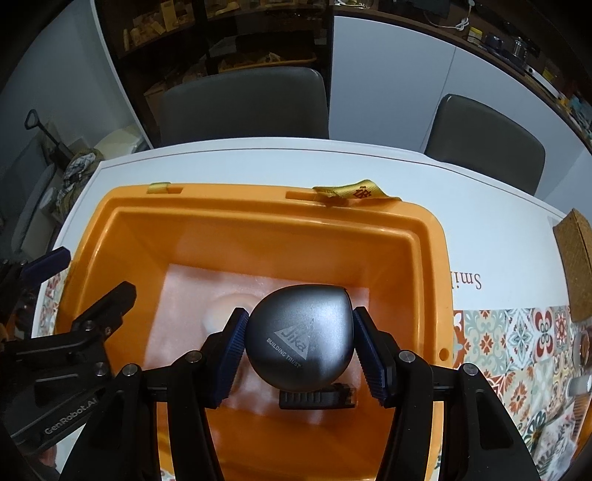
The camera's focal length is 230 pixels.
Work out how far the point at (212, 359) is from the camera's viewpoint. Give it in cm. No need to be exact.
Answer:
Approx. 8 centimetres
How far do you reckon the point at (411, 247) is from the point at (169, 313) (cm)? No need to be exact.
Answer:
Approx. 27 centimetres
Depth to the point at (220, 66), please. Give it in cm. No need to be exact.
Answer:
Approx. 61 centimetres
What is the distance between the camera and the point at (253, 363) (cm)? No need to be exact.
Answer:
Approx. 10 centimetres
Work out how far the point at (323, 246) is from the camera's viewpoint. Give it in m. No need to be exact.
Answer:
Approx. 0.17 metres
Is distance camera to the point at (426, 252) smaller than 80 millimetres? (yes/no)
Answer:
No
